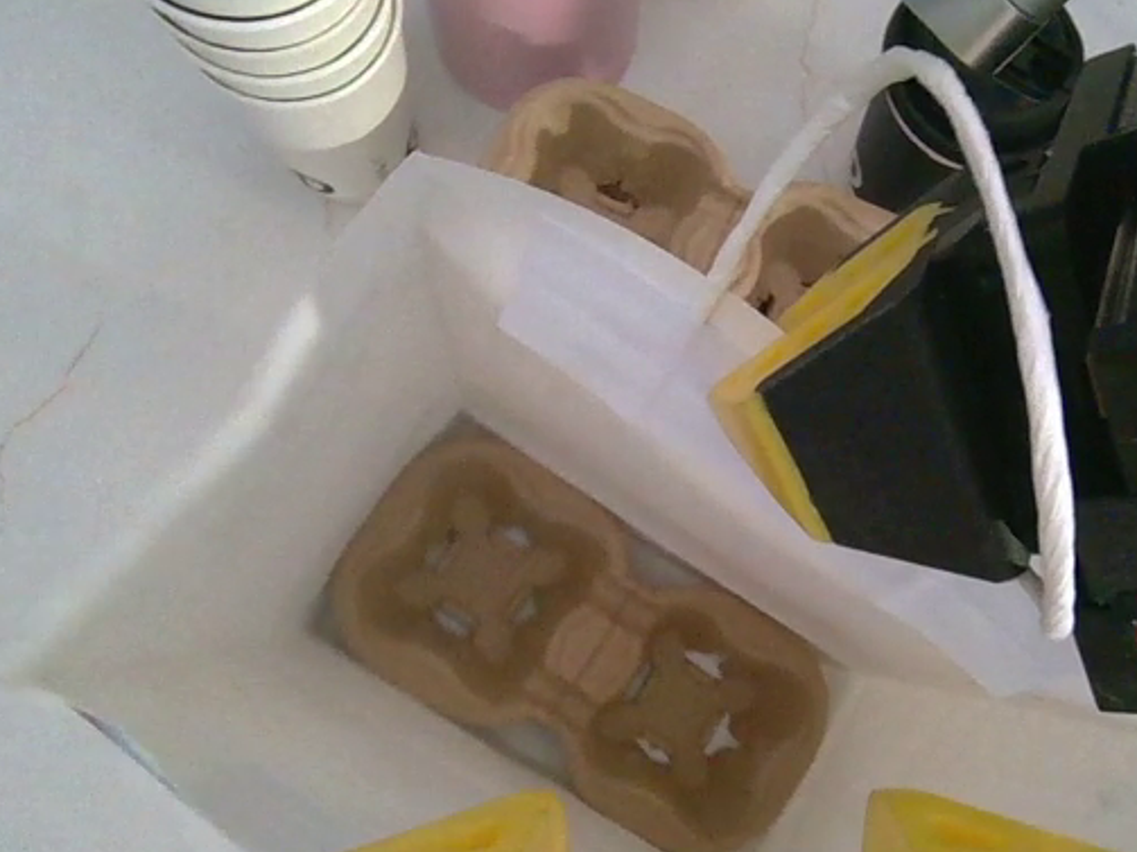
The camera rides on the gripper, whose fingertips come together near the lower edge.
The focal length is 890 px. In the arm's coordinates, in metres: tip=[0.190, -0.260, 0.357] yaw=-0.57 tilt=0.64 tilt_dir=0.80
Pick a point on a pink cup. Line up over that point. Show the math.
Pink cup: pixel (516, 23)
Spot straight below the gripper: (620, 702)
Offset right in the picture ≈ -0.047 m
Offset up in the picture ≈ 0.296 m
Picture right, in the arm's axes = (cos(yaw), sin(yaw)) = (cos(-0.57), sin(-0.57)) = (0.842, -0.540)
Picture up, in the arm's axes = (-sin(yaw), cos(yaw)) = (0.540, 0.842)
Move = offset right × picture right + offset up × picture up = -0.047 × (0.842, -0.540) + 0.296 × (0.540, 0.842) = (0.120, 0.275) m
New position = tip + move = (0.190, -0.260) + (0.120, 0.275) = (0.310, 0.015) m
Distance to move = √(0.120² + 0.275²) = 0.300 m
Lined up before moving (within 0.02 m)? 0.300 ≥ 0.02, so no
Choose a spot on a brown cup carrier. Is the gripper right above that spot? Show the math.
Brown cup carrier: pixel (487, 593)
Spot straight below the gripper: (620, 702)
Offset right in the picture ≈ -0.058 m
Offset up in the picture ≈ 0.047 m
Picture right, in the arm's axes = (cos(yaw), sin(yaw)) = (cos(-0.57), sin(-0.57)) = (0.842, -0.540)
Picture up, in the arm's axes = (-sin(yaw), cos(yaw)) = (0.540, 0.842)
Move = offset right × picture right + offset up × picture up = -0.058 × (0.842, -0.540) + 0.047 × (0.540, 0.842) = (-0.023, 0.071) m
New position = tip + move = (0.190, -0.260) + (-0.023, 0.071) = (0.167, -0.189) m
Distance to move = √((-0.023)² + 0.071²) = 0.075 m
Lined up (within 0.02 m)? 0.075 ≥ 0.02, so no
